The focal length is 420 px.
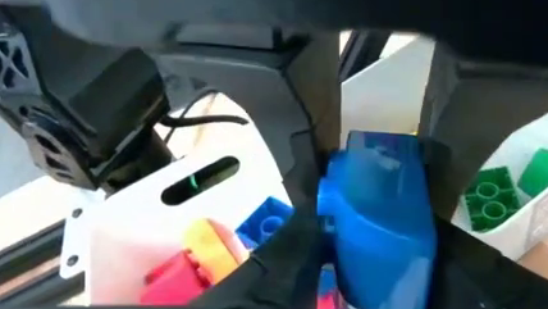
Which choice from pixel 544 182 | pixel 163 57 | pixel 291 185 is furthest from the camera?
pixel 544 182

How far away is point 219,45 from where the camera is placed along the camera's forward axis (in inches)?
3.34

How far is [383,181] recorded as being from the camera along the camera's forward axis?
0.088 metres

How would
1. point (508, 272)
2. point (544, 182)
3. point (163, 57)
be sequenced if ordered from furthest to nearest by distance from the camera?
point (544, 182) > point (163, 57) > point (508, 272)

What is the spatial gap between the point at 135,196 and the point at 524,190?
25.7cm

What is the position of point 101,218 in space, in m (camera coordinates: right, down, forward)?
(-0.108, 0.040, 0.276)

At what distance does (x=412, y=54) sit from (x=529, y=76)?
23.7 centimetres

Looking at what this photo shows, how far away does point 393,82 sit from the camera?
0.959ft

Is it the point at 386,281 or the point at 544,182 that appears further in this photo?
the point at 544,182

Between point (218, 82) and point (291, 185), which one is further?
point (291, 185)

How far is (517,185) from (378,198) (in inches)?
8.94

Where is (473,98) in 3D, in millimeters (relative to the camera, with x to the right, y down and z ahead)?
(37, -11, 73)

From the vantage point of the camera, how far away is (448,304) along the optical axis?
71 mm

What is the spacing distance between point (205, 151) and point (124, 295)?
9.8 cm

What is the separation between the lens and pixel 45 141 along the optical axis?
0.909 ft

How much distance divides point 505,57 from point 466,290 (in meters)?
0.041

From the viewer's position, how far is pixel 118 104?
0.267 meters

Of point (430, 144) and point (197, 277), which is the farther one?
point (197, 277)

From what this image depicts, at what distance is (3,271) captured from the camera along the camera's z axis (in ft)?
1.224

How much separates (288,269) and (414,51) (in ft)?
0.843

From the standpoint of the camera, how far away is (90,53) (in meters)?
0.253

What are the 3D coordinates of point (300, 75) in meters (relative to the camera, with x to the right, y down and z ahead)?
(0.006, -0.016, 0.086)

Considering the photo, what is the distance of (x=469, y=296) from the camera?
6.3 cm
